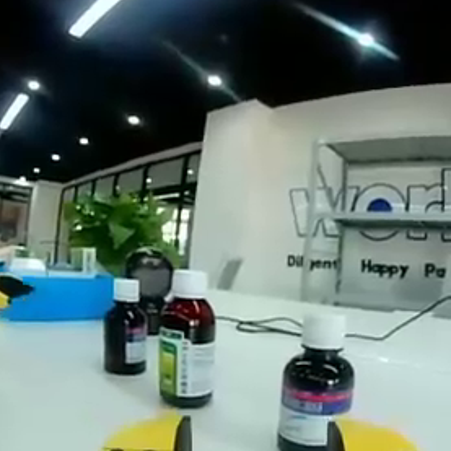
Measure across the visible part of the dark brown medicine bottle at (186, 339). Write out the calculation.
Real size ≈ 4.4 cm
Opposite edges: (160, 339), (214, 339)
Size in the image = 214 − 160 = 54 px
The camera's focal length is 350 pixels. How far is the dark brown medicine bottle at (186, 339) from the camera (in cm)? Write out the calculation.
Distance = focal length × real size / size in the image = 350 × 4.4 / 54 = 28.5 cm
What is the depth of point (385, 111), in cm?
272.2
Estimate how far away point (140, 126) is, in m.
4.301
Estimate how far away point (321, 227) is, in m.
2.966
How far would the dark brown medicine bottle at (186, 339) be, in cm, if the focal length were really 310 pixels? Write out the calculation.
Distance = focal length × real size / size in the image = 310 × 4.4 / 54 = 25.3 cm
